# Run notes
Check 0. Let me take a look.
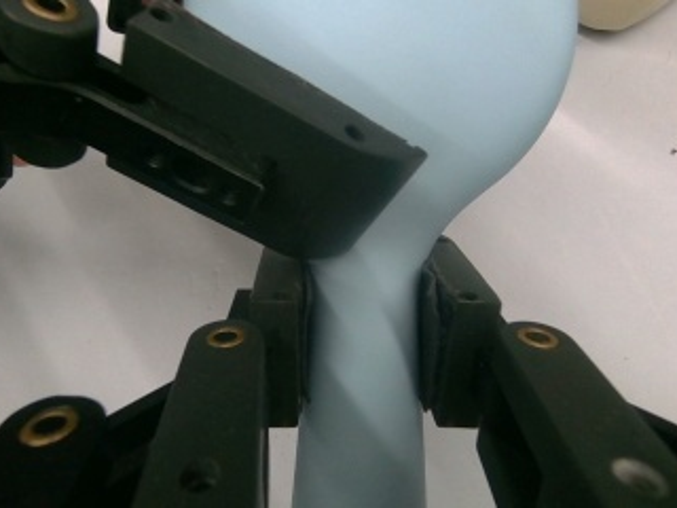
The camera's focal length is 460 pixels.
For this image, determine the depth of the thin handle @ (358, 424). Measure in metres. 0.083 m
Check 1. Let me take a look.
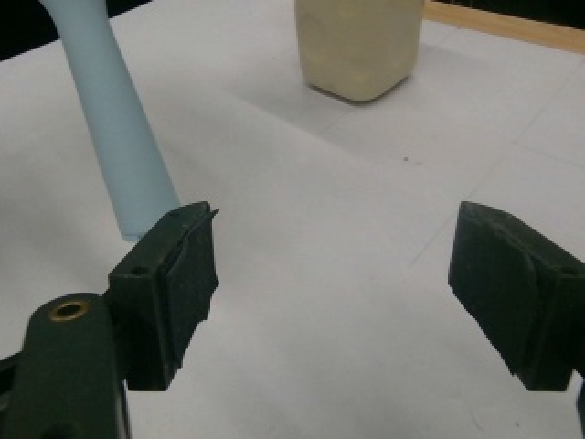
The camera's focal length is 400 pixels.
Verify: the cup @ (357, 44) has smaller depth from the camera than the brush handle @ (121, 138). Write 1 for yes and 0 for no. 0
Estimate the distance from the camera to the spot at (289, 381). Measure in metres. 0.181 m
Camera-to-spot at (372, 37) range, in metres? 0.278 m
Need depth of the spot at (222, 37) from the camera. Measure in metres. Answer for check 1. 0.443 m
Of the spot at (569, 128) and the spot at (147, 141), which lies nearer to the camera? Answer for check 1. the spot at (147, 141)
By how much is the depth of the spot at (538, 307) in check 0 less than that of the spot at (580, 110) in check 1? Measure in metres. 0.109 m
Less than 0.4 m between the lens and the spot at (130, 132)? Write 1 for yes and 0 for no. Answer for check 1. 1
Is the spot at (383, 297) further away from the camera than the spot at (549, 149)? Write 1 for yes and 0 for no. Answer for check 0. 0
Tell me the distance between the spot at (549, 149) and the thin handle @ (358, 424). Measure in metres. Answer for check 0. 0.174 m
